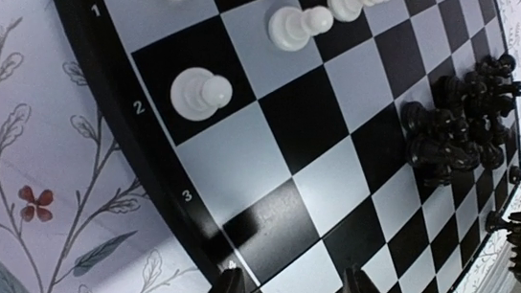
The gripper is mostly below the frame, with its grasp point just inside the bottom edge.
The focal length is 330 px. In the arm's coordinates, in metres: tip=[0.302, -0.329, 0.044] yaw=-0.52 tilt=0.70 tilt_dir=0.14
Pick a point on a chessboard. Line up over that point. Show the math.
Chessboard: at (292, 189)
Spot straight below the gripper: (259, 255)
Offset right in the picture ≈ 0.014 m
Offset up in the picture ≈ 0.024 m
Picture right, in the arm's axes = (cos(yaw), sin(yaw)) = (cos(-0.52), sin(-0.52)) = (0.868, -0.497)
Picture up, in the arm's axes = (-sin(yaw), cos(yaw)) = (0.497, 0.868)
Move = offset right · picture right + offset up · picture up = 0.014 · (0.868, -0.497) + 0.024 · (0.497, 0.868) = (0.024, 0.014) m
Goal = tip + move = (0.302, -0.329) + (0.024, 0.014) = (0.326, -0.315) m
Length of the move = √(0.024² + 0.014²) = 0.028 m
Lined up before moving (within 0.02 m)? 0.028 ≥ 0.02, so no
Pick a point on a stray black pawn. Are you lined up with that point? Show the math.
Stray black pawn: at (516, 175)
Spot straight below the gripper: (259, 255)
Offset right in the picture ≈ 0.255 m
Offset up in the picture ≈ -0.007 m (measured in the arm's xy plane; from this camera angle, the point appears above the landing spot)
Picture right, in the arm's axes = (cos(yaw), sin(yaw)) = (cos(-0.52), sin(-0.52)) = (0.868, -0.497)
Picture up, in the arm's axes = (-sin(yaw), cos(yaw)) = (0.497, 0.868)
Move = offset right · picture right + offset up · picture up = 0.255 · (0.868, -0.497) + (-0.007) · (0.497, 0.868) = (0.218, -0.133) m
Goal = tip + move = (0.302, -0.329) + (0.218, -0.133) = (0.520, -0.462) m
Length of the move = √(0.218² + (-0.133)²) = 0.255 m
Lined up (within 0.02 m)? 0.255 ≥ 0.02, so no
